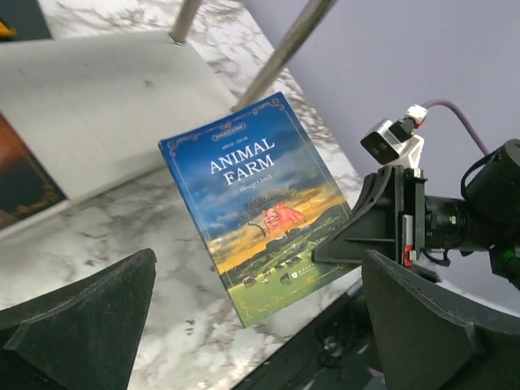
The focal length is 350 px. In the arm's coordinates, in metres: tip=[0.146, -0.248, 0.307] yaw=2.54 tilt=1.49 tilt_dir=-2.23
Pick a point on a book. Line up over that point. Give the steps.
Book: pixel (264, 199)
Going straight down, the gripper lands at: (113, 368)
Offset right in the picture ≈ 0.074 m
Offset up in the picture ≈ 0.136 m
Picture right, in the arm's axes = (cos(yaw), sin(yaw)) = (cos(2.54), sin(2.54)) = (-0.824, 0.566)
Picture up, in the arm's axes = (-sin(yaw), cos(yaw)) = (-0.566, -0.824)
Move = offset right × picture right + offset up × picture up = 0.074 × (-0.824, 0.566) + 0.136 × (-0.566, -0.824) = (-0.138, -0.070) m
Goal = tip + move = (0.146, -0.248) + (-0.138, -0.070) = (0.008, -0.318) m
Length of the move = √((-0.138)² + (-0.070)²) = 0.155 m
Already lined up (within 0.02 m)? 0.155 ≥ 0.02, so no
